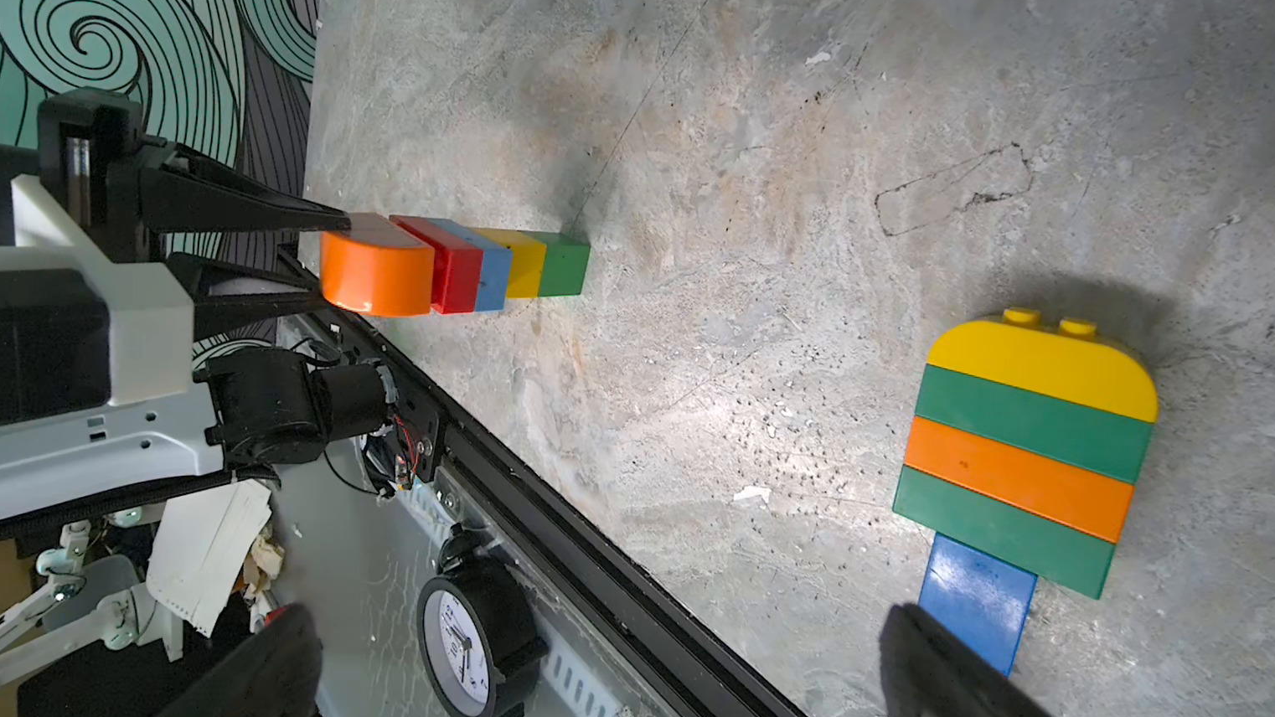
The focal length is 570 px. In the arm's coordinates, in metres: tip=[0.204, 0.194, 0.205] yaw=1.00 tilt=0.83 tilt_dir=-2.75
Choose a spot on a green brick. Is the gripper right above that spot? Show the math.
Green brick: at (1069, 557)
Spot straight below the gripper: (905, 435)
Offset right in the image: about 0.057 m
Offset up in the image: about -0.024 m
Image right, in the arm's axes = (cos(yaw), sin(yaw)) = (cos(1.00), sin(1.00)) = (0.540, 0.841)
Image up, in the arm's axes = (-sin(yaw), cos(yaw)) = (-0.841, 0.540)
Move = offset right * image right + offset up * image up = 0.057 * (0.540, 0.841) + (-0.024) * (-0.841, 0.540) = (0.051, 0.035) m
New position = tip + move = (0.204, 0.194) + (0.051, 0.035) = (0.255, 0.229) m
Distance to move = sqrt(0.051^2 + 0.035^2) = 0.062 m
Lined up (within 0.02 m)? 0.062 >= 0.02, so no
